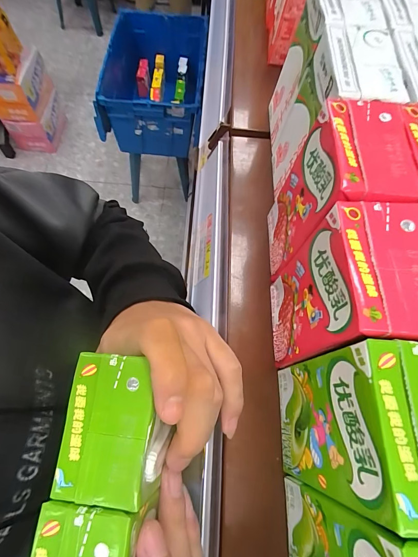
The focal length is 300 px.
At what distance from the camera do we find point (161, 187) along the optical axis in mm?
2123

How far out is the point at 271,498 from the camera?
186mm

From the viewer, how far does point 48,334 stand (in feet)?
0.904

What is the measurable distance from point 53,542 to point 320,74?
0.286 meters

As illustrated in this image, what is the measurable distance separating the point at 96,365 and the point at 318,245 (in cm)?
12.7

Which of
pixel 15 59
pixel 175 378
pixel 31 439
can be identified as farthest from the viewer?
pixel 15 59

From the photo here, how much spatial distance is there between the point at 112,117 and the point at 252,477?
1413mm

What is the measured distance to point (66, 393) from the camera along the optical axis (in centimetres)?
26.1

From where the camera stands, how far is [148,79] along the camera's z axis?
1628 millimetres

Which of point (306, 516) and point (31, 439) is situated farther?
point (31, 439)

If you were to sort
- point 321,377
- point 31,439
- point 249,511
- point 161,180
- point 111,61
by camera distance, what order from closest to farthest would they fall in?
1. point 321,377
2. point 249,511
3. point 31,439
4. point 111,61
5. point 161,180

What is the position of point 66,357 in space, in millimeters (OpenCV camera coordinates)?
(-145, 80, 282)

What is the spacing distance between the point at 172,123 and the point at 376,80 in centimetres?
127.9

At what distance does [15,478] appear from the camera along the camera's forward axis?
20.2 centimetres

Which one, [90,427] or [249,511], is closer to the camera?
[90,427]

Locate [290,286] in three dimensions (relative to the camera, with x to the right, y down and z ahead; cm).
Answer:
(5.2, 0.7, 20.4)

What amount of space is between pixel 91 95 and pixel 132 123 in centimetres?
139.4

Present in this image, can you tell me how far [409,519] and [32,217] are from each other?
322mm

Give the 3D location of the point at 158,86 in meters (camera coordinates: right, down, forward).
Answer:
(-0.286, -1.020, 1.635)

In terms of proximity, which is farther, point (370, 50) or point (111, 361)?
point (370, 50)

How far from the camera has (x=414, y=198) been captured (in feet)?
0.495

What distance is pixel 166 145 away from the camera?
142.6 centimetres

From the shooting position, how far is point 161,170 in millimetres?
2071
